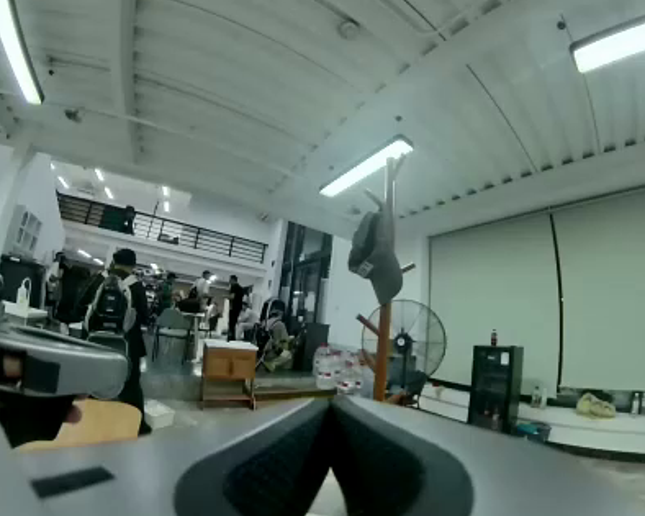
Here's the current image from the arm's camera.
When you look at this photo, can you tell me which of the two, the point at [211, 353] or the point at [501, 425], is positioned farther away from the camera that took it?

The point at [211, 353].

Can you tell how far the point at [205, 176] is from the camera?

About 312 centimeters.

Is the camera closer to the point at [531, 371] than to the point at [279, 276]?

Yes.

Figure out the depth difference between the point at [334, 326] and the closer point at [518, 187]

About 243 centimeters.

